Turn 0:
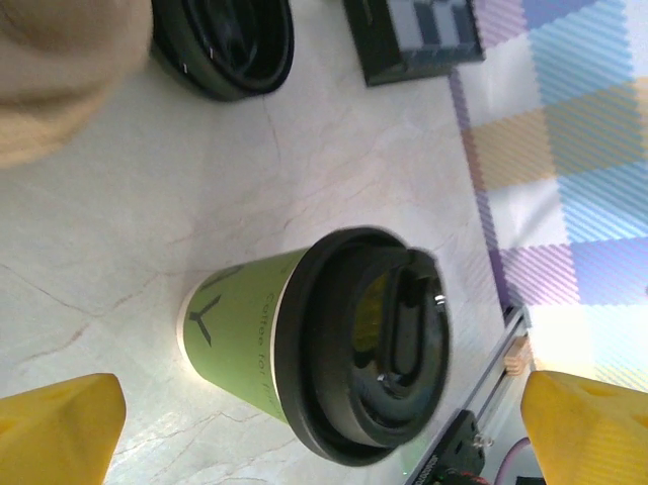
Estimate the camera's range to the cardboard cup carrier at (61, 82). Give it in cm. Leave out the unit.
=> 9
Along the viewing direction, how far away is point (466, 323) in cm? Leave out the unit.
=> 45
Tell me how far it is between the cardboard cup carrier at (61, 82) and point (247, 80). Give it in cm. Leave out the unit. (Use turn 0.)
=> 13
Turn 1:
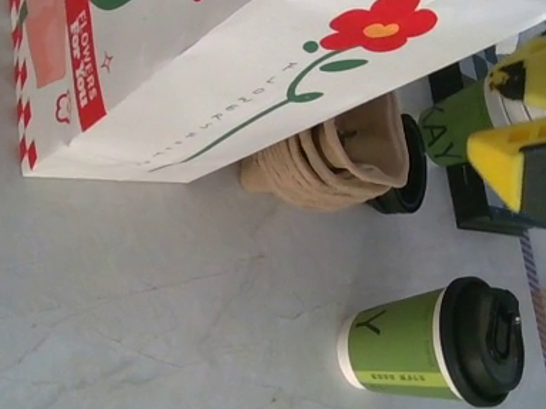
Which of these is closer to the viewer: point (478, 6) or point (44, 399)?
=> point (478, 6)
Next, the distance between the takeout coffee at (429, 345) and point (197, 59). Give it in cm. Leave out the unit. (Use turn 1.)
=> 26
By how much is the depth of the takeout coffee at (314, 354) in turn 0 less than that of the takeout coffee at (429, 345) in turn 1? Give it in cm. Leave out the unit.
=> 25
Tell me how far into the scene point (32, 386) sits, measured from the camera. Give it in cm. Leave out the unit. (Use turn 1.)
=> 28
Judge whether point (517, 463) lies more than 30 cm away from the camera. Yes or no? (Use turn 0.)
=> yes
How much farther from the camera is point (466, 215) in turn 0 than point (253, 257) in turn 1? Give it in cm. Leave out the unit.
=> 6
